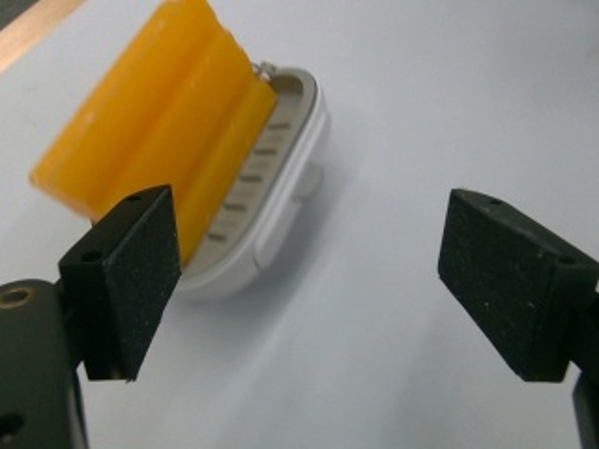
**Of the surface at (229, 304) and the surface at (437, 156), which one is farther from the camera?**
the surface at (437, 156)

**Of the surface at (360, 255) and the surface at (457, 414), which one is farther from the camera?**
the surface at (360, 255)

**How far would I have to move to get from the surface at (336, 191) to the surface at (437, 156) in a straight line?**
66 mm

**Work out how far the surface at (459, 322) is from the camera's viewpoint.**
211 mm

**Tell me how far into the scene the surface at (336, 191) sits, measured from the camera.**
240 mm

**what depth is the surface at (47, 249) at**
227 mm

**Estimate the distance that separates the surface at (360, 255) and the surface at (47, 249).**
178 mm

